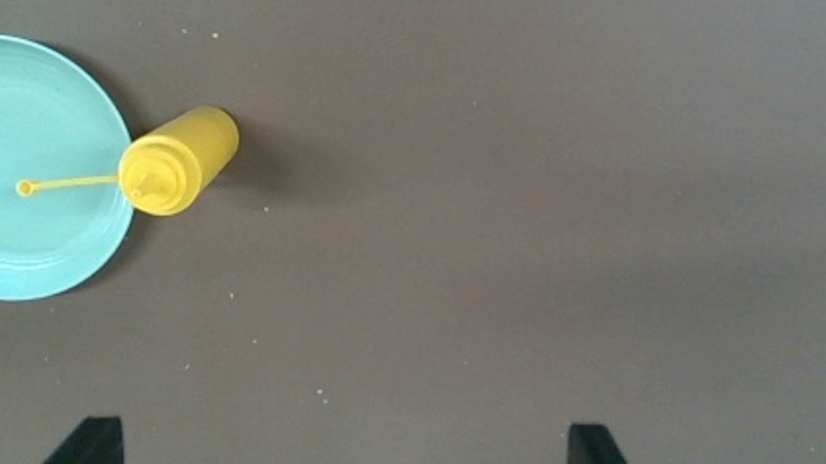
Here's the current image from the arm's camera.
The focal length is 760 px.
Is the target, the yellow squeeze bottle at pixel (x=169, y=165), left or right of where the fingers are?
left
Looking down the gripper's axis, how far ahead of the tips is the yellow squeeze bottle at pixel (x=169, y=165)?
10.4in
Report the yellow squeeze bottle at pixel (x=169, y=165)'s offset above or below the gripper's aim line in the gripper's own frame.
1.1in up
